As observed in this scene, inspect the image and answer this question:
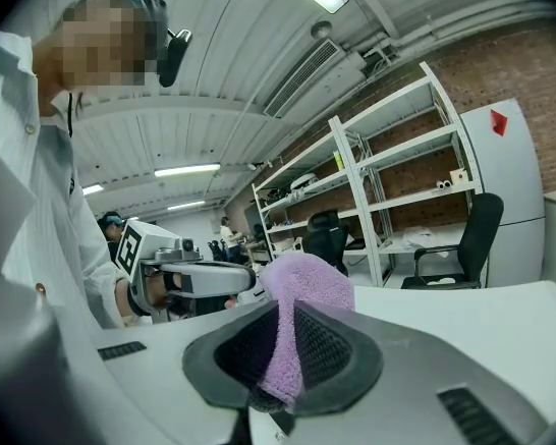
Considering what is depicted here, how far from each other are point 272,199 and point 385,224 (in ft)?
6.137

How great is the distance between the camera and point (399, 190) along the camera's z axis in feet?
5.167

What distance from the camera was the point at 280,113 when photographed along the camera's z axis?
2083 mm

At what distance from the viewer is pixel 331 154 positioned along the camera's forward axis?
6.953 feet

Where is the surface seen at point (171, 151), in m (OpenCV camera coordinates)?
(-2.073, -1.385, 2.536)

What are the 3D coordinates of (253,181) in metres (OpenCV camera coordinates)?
(-0.752, -1.222, 4.528)

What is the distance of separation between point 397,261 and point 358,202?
108.2 cm

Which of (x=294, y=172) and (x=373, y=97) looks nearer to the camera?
(x=373, y=97)

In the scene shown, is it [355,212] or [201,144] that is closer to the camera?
[355,212]

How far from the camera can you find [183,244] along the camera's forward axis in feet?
0.668

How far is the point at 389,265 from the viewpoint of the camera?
1732mm

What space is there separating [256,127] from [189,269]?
321.2cm

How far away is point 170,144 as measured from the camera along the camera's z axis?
2.319m

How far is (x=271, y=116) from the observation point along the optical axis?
205.8 centimetres

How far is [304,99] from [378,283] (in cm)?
245.2

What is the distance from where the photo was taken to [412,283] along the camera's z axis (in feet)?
2.824

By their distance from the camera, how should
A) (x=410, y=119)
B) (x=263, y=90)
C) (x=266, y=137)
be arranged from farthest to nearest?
(x=266, y=137) → (x=263, y=90) → (x=410, y=119)

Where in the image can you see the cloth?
(308, 276)
